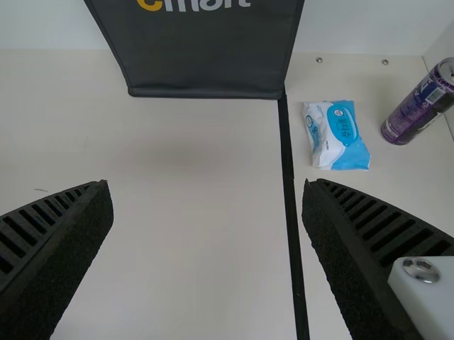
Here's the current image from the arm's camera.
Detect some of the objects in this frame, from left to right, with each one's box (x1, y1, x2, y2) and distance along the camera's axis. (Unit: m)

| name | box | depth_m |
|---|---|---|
| black bag | [84, 0, 304, 99] | 0.445 |
| blue white wipes packet | [303, 101, 370, 170] | 0.438 |
| purple can | [381, 58, 454, 145] | 0.391 |

